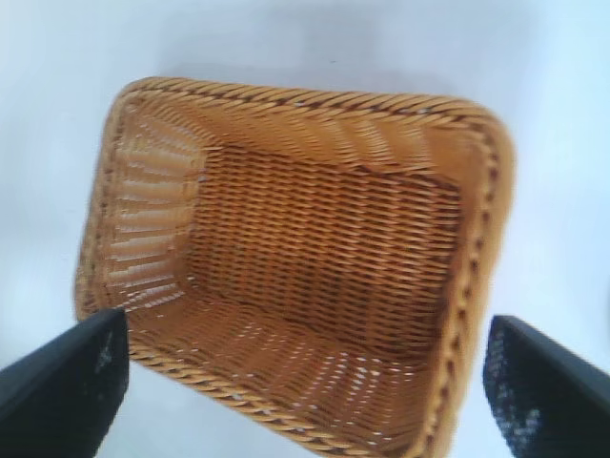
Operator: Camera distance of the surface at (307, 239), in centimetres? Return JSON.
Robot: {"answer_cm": 35.6}
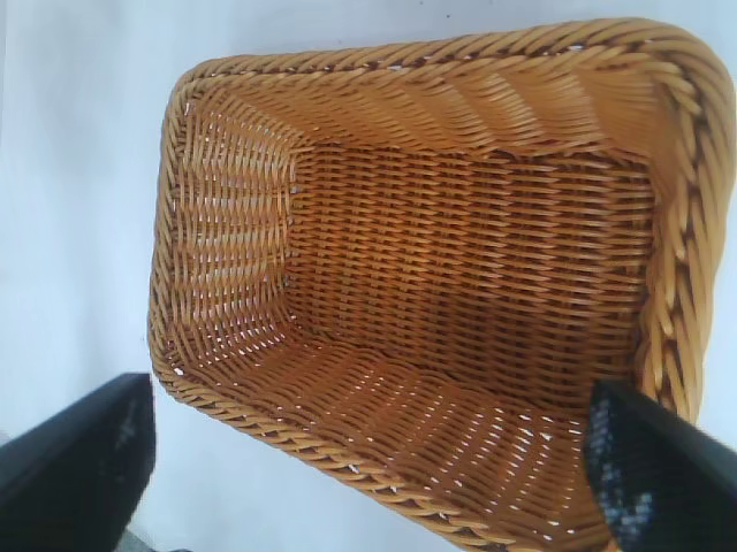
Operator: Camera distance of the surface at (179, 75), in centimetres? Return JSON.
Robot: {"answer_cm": 45.6}
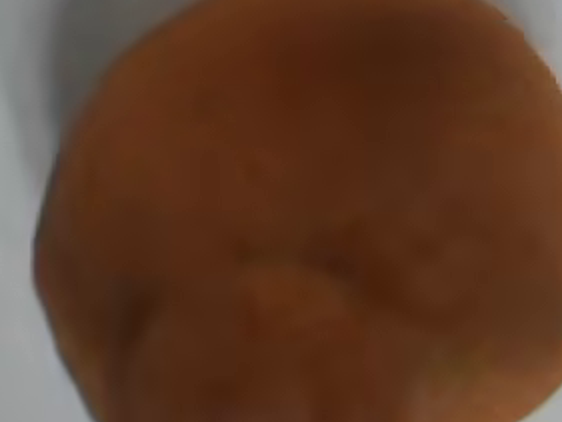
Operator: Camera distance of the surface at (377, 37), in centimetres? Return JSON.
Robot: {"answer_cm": 14.7}
